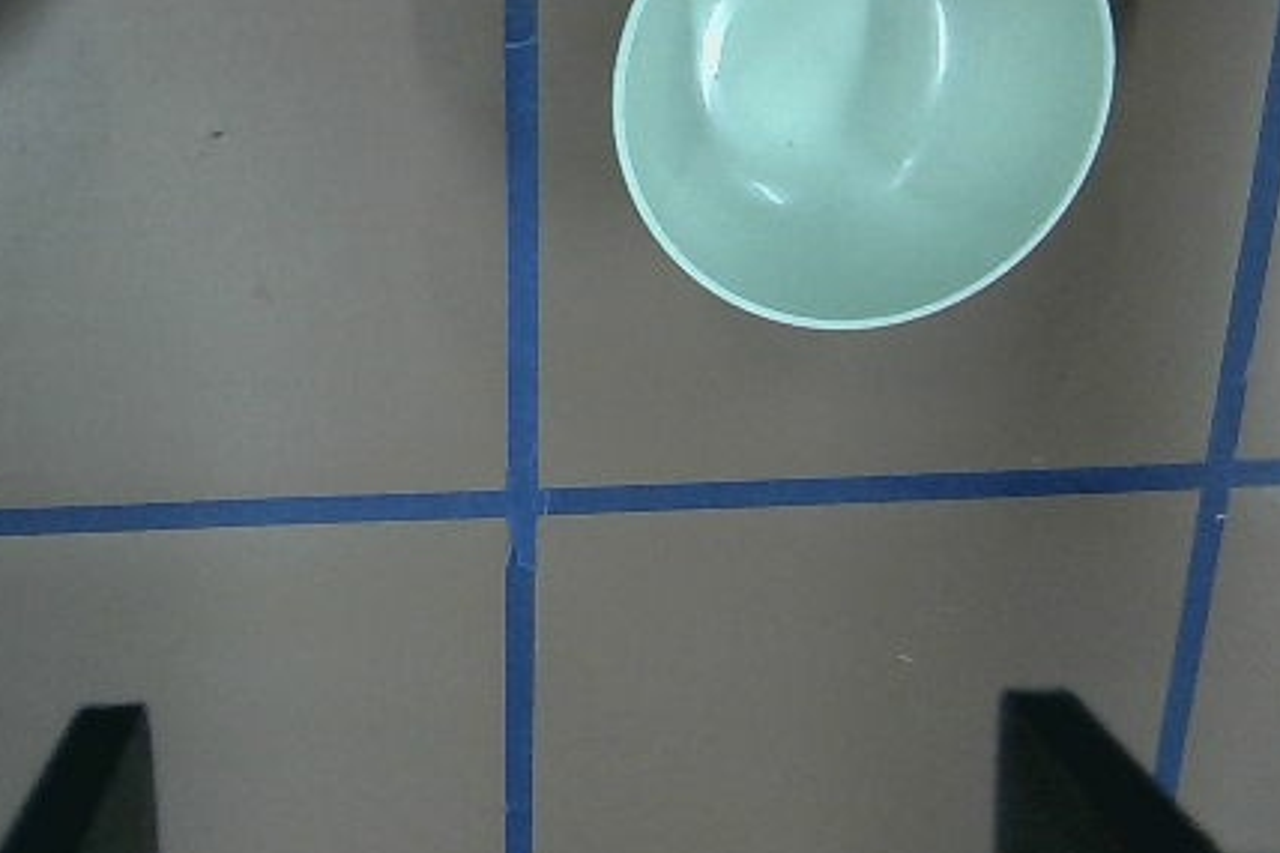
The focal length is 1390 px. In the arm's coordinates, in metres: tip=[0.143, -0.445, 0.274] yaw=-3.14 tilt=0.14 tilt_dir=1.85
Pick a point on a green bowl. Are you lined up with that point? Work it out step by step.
Green bowl: at (865, 55)
Where the gripper would land: (468, 197)
Offset right in the image: about 0.121 m
Offset up in the image: about 0.042 m
Image right, in the arm's axes = (cos(yaw), sin(yaw)) = (cos(-3.14), sin(-3.14)) = (-1.000, -0.002)
Image up, in the arm's axes = (-sin(yaw), cos(yaw)) = (0.002, -1.000)
Move = offset right * image right + offset up * image up = 0.121 * (-1.000, -0.002) + 0.042 * (0.002, -1.000) = (-0.121, -0.042) m
Target = tip + move = (0.143, -0.445) + (-0.121, -0.042) = (0.022, -0.487) m
Length of the move = sqrt((-0.121)^2 + (-0.042)^2) = 0.128 m
Lined up (within 0.02 m)? 0.128 >= 0.02, so no
